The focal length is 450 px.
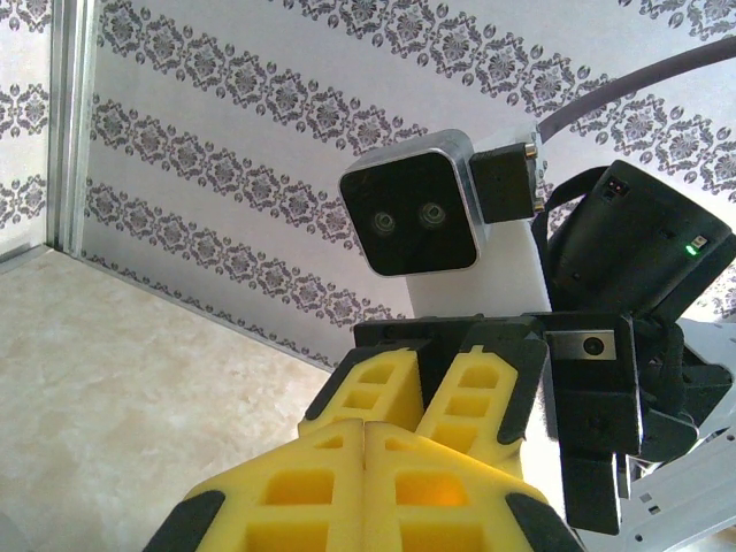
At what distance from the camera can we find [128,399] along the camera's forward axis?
52.7 centimetres

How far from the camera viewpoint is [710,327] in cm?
28.5

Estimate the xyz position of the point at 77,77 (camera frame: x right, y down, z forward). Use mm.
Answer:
(-391, -279, 618)

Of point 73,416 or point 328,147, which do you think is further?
point 328,147

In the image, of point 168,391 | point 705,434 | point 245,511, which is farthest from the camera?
point 168,391

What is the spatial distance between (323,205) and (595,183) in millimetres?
471

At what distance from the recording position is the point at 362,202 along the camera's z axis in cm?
15.5

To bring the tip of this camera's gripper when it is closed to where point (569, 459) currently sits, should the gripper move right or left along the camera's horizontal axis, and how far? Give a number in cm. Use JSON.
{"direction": "right", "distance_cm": 6.5}

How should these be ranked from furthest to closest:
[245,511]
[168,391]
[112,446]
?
[168,391] → [112,446] → [245,511]

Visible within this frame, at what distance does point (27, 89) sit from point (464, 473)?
0.743 m

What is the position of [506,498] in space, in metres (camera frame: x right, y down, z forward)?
(0.020, 0.031, 0.063)

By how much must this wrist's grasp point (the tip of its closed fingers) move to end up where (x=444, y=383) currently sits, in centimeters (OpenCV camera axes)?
(2.2, -0.6, 2.8)

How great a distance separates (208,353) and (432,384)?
21.55 inches

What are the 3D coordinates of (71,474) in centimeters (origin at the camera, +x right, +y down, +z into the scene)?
(-28.1, 19.0, 43.6)

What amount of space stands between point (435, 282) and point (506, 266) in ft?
0.088

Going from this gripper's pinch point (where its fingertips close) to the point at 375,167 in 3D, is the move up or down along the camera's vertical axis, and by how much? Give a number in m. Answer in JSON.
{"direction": "up", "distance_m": 0.071}

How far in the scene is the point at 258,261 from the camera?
71.5 centimetres

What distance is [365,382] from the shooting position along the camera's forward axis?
13.8cm

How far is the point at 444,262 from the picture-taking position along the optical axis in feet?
0.515

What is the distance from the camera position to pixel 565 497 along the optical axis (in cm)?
14.3

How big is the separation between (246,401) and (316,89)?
416 mm

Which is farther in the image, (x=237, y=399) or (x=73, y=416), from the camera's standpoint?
(x=237, y=399)

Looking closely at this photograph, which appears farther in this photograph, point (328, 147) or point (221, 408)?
point (328, 147)

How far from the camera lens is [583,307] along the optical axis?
0.663ft

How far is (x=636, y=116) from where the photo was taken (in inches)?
20.83

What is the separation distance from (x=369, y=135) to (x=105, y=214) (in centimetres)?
45.6

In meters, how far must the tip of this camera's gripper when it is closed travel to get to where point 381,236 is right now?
0.083
